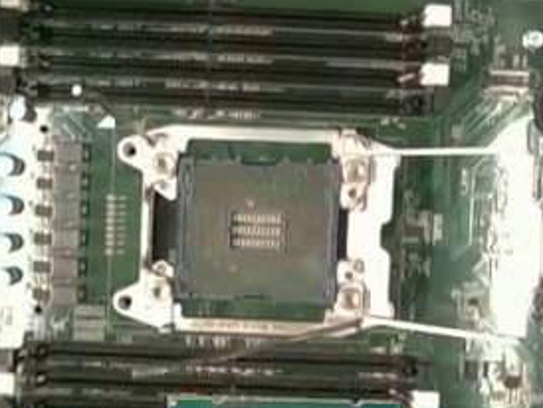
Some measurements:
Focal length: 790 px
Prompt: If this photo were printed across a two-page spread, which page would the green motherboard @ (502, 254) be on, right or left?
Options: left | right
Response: right

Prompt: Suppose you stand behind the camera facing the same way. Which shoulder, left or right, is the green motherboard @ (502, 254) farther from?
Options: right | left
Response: left

